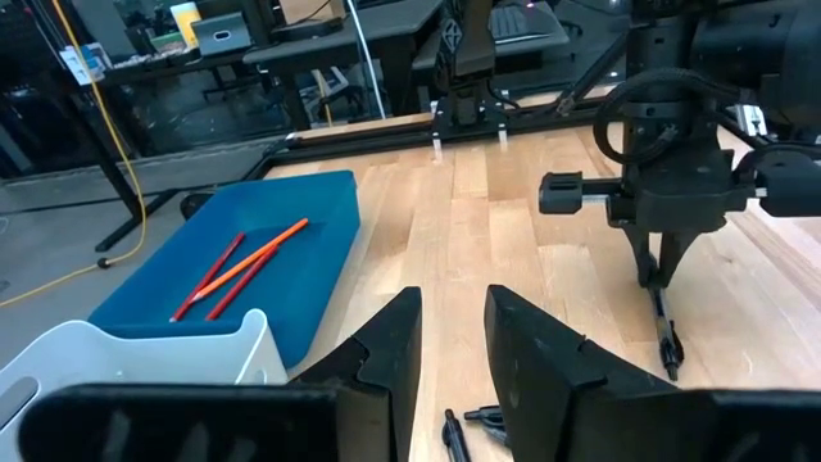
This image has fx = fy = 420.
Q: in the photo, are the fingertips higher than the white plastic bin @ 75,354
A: Yes.
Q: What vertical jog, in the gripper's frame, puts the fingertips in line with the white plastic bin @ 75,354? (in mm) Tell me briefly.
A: It's 146 millimetres down in the gripper's frame.
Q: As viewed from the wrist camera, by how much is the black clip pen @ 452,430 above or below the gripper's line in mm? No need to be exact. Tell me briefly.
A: 161 millimetres down in the wrist view.
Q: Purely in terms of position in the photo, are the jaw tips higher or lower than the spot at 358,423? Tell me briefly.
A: In the photo, the jaw tips appear higher than the spot at 358,423.
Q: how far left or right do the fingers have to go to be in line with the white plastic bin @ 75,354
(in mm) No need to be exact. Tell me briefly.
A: Just about 282 millimetres to the left.
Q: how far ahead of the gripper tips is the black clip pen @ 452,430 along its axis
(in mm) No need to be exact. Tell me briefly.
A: 118 millimetres more.
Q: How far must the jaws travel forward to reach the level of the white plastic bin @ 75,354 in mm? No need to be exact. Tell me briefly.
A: Approx. 178 millimetres.
